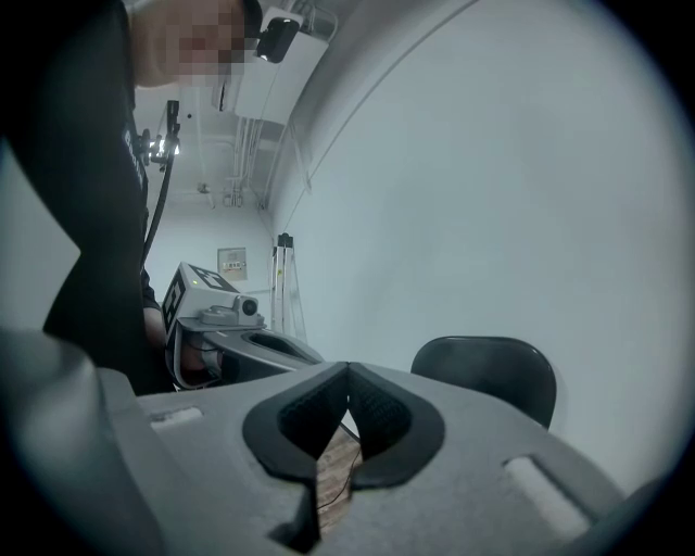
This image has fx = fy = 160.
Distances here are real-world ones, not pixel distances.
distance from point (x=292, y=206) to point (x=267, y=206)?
Approx. 154.1 centimetres

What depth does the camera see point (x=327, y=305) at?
Approx. 113.4 centimetres

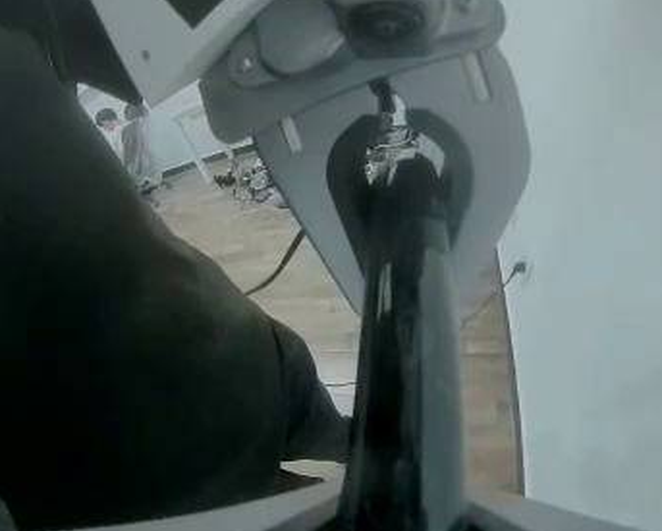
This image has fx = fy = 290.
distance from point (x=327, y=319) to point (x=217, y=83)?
Approx. 146.6 centimetres

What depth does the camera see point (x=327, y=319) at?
Approx. 152.4 centimetres

